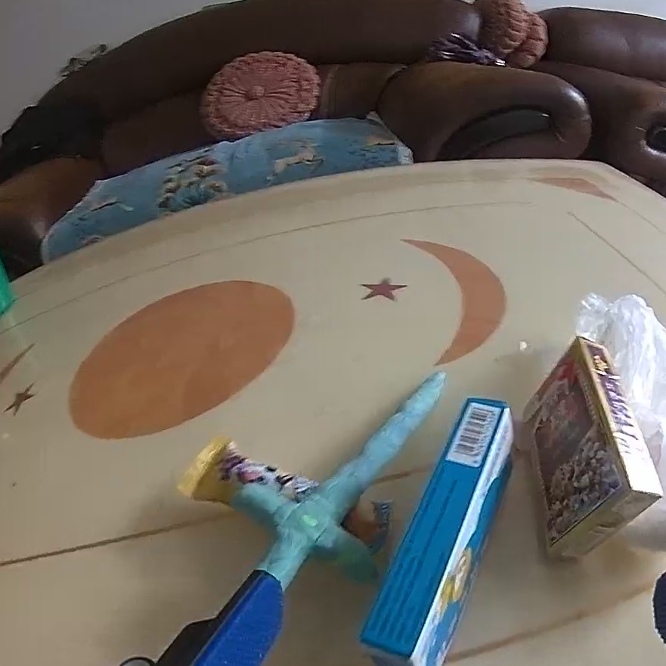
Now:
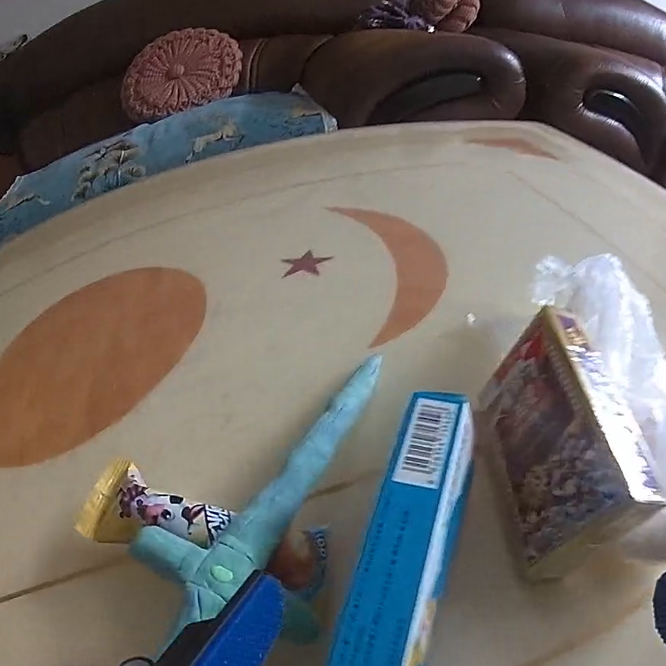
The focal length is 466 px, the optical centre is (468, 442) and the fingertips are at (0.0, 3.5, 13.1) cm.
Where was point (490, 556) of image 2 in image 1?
[521, 538]
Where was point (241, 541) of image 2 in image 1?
[325, 499]
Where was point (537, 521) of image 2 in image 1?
[560, 508]
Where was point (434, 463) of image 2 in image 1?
[478, 449]
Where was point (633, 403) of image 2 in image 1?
[644, 418]
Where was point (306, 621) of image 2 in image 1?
[370, 566]
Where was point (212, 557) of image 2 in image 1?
[300, 509]
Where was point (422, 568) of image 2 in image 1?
[461, 523]
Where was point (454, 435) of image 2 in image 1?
[496, 431]
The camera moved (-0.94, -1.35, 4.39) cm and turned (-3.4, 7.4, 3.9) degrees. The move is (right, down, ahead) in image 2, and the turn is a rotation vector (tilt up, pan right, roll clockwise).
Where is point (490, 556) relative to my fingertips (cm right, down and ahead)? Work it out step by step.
Same point in image 1: (521, 538)
Lens distortion: small
With the camera's turn undone = (521, 538) rotated by (3.4, -7.4, -3.9) degrees = (466, 507)
Disparity in y = 507 - 556 = -49 px
Pixels from centre = 507 - 442 = 65 px
Depth = (focal length * move down - pixels from centre * move ahead) / disparity = (466 * (-1.35) - 65 * 4.39) / (-49) = (-629.1 - 285.35) / (-49) = -914.45 / (-49) = 18.7 cm
Right of the camera = (x - centre x) * depth / focal length = (490 - 468) * 18.7 / 466 = 0.9 cm
Down from the camera = (y - centre y) * depth / focal length = (556 - 442) * 18.7 / 466 = 4.6 cm
From the fingertips = (right, down, depth) - fingertips = (0.9, 4.6, 18.7) - (0.0, 3.5, 13.1) = (0.9, 1.1, 5.6) cm
If I closed now, would that point be between the fingertips? no
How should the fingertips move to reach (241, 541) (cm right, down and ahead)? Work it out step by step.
Same point in image 1: (325, 499)
Lens distortion: too large to triangulate
Estimated depth: about 13.0 cm
Right of the camera: about -7.0 cm
Down from the camera: about 3.1 cm
From the fingertips = (right, down, depth) - fingertips = (-7.0, 3.1, 13.0) - (0.0, 3.5, 13.1) = (-7.0, -0.4, -0.1) cm
If I closed now, would that point be between the fingertips? no
